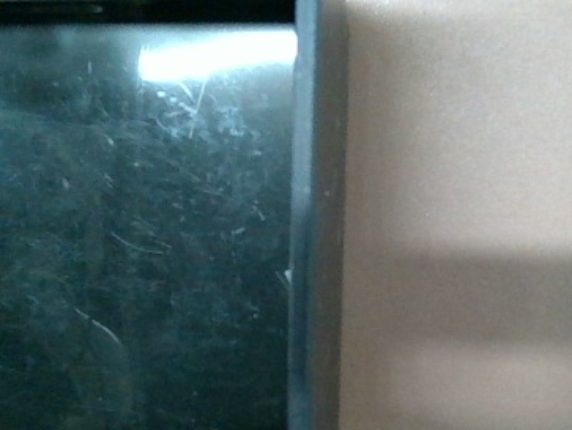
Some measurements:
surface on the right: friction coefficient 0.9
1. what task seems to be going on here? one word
Unclear
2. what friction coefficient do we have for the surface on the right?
Its friction coefficient is 0.9.
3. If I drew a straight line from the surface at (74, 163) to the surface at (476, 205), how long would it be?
0.138m
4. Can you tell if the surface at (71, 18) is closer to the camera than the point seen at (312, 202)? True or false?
False
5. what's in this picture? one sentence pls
A close-up of a dark, glossy, scratched panel with a bright light reflection and a blue-grey rim, next to a plain beige surface.
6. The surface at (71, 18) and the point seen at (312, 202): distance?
0.152m
